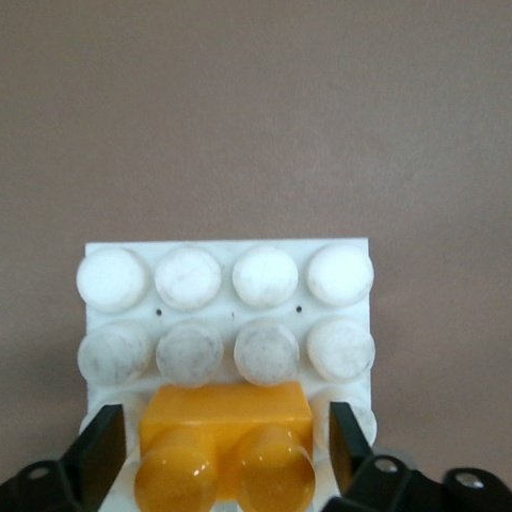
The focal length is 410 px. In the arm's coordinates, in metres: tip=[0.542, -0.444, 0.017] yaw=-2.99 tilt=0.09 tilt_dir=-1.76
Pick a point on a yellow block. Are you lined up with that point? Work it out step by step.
Yellow block: pixel (226, 448)
Where the gripper would land: (228, 416)
Offset right in the picture ≈ 0.000 m
Offset up in the picture ≈ -0.003 m
Picture right, in the arm's axes = (cos(yaw), sin(yaw)) = (cos(-2.99), sin(-2.99)) = (-0.989, -0.151)
Picture up, in the arm's axes = (-sin(yaw), cos(yaw)) = (0.151, -0.989)
Move = offset right × picture right + offset up × picture up = 0.000 × (-0.989, -0.151) + (-0.003) × (0.151, -0.989) = (0.000, 0.003) m
Goal = tip + move = (0.542, -0.444) + (0.000, 0.003) = (0.542, -0.441) m
Length of the move = √(0.000² + 0.003²) = 0.003 m
Lined up (within 0.02 m)? 0.003 < 0.02, so yes
